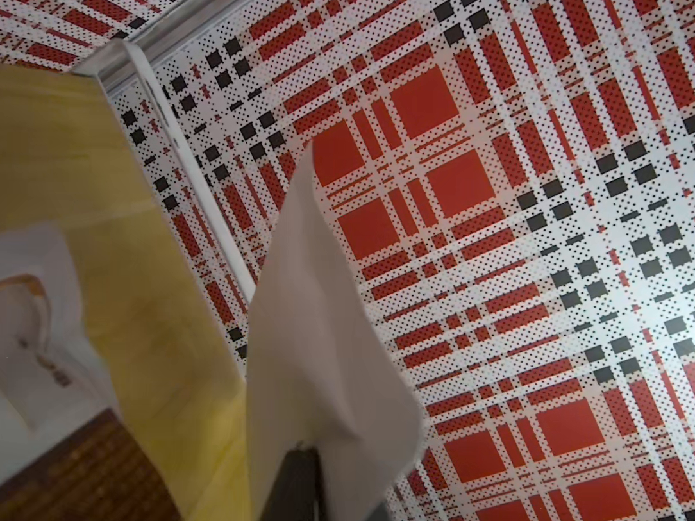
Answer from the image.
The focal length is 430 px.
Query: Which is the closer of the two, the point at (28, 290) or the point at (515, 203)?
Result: The point at (28, 290).
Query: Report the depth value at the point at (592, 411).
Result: 637 millimetres.
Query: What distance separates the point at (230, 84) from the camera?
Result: 608 millimetres.
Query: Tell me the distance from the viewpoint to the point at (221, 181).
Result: 646 millimetres.
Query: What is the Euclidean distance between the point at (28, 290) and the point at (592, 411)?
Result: 698 millimetres.
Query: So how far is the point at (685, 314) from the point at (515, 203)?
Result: 247 millimetres.
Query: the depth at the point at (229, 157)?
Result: 634 millimetres.
